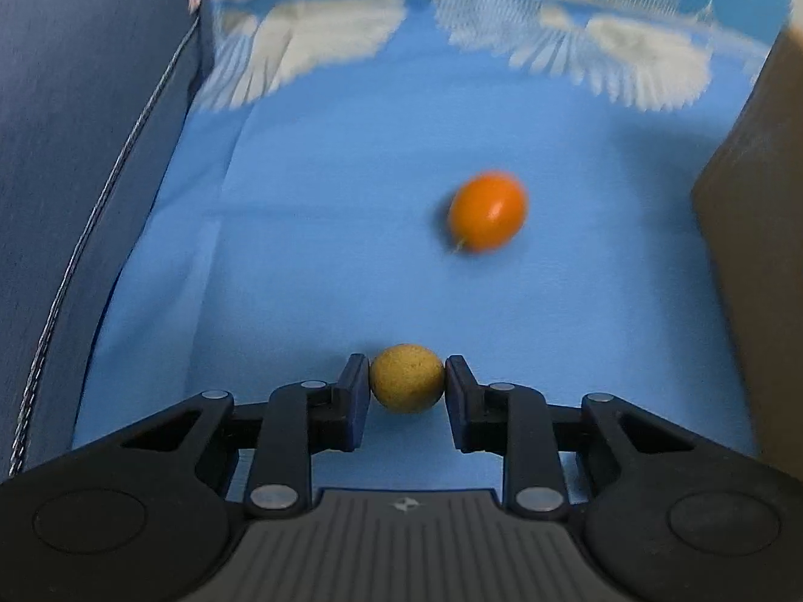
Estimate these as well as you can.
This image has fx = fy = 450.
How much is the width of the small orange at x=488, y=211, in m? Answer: Around 0.042 meters, I'd say.
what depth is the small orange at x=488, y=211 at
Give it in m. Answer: 0.210 meters, roughly.
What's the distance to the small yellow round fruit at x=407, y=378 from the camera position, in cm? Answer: Depth: 14.0 centimeters.
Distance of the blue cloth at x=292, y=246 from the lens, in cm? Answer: It's roughly 22.8 centimeters from the lens.
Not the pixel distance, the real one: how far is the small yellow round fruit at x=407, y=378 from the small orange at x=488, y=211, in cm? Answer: Straight line: 10.0 centimeters.
